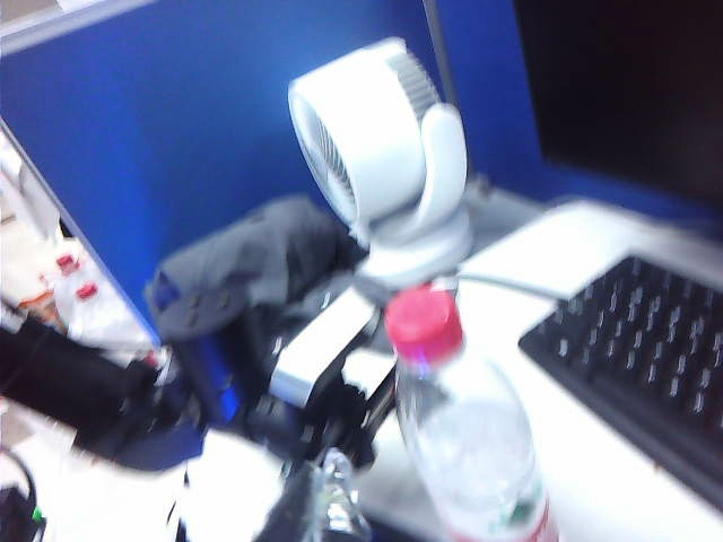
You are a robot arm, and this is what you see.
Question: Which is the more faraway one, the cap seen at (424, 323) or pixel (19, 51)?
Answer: pixel (19, 51)

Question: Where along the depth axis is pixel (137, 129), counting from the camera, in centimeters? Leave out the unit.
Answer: 65.3

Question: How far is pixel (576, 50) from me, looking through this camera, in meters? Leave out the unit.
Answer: 0.380

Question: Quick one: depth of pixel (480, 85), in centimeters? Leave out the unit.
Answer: 75.8

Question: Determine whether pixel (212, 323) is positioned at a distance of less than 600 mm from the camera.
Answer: Yes.

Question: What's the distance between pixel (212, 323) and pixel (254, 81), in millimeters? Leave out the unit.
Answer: 479

